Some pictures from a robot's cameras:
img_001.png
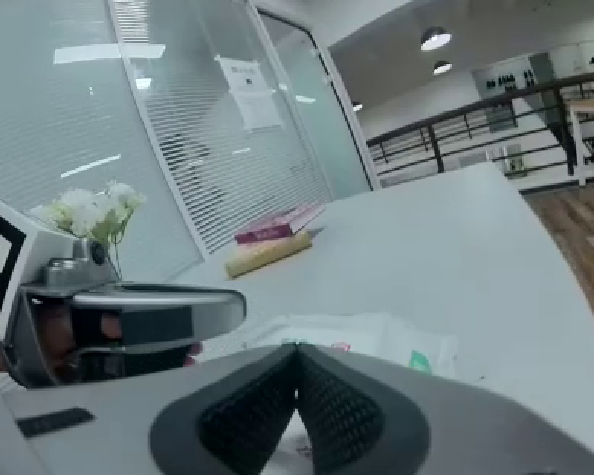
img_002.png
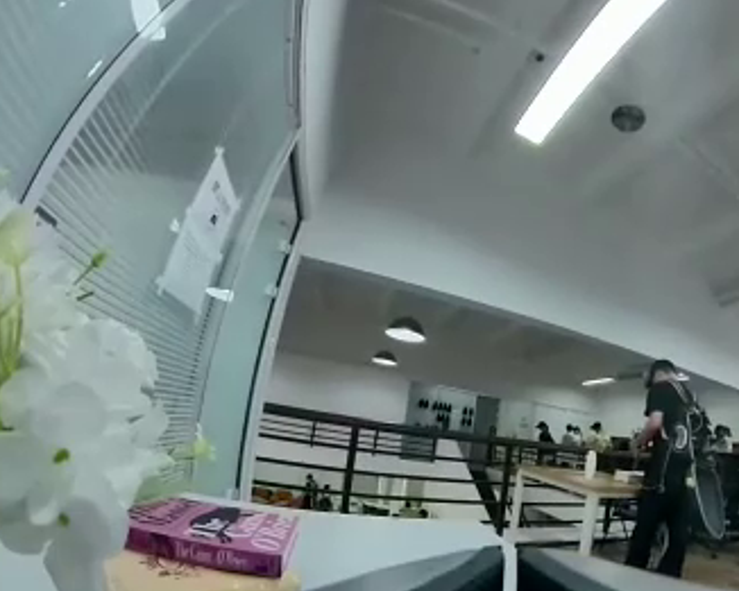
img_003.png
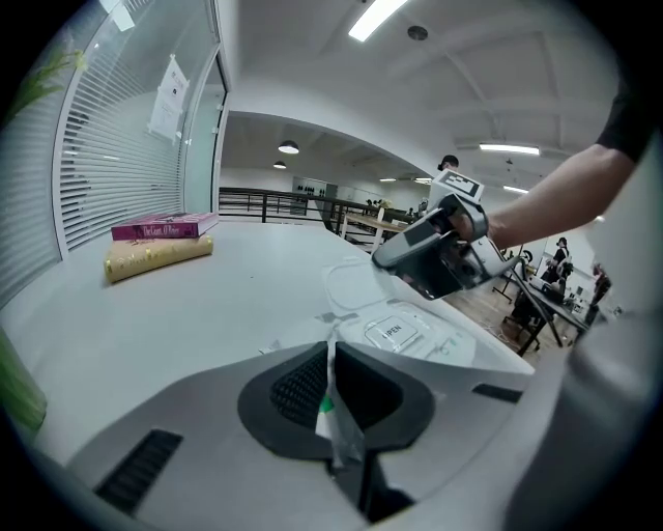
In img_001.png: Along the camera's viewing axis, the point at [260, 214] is 118.8 cm out.
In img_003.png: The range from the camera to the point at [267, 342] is 14.3 cm.
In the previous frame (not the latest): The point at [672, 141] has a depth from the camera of 222.6 cm.
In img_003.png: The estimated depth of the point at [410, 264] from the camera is 18.1 cm.
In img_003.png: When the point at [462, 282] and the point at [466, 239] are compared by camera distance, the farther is the point at [462, 282].
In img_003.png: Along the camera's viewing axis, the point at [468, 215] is 13.6 cm out.
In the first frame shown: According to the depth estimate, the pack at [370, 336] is 16.1 cm from the camera.
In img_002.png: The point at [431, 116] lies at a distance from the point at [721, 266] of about 402.4 cm.
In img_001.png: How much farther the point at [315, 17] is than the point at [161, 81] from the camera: 115.1 cm.
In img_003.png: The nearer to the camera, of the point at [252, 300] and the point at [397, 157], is the point at [252, 300].
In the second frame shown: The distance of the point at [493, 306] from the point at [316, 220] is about 166.9 cm.
